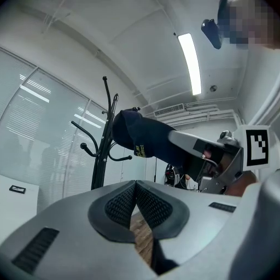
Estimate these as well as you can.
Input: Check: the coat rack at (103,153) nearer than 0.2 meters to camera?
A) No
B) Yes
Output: A
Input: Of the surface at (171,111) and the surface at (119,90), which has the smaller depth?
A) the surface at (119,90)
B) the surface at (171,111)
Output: A
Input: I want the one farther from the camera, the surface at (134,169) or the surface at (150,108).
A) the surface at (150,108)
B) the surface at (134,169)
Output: A
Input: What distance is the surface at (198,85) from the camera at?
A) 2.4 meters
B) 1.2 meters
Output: B
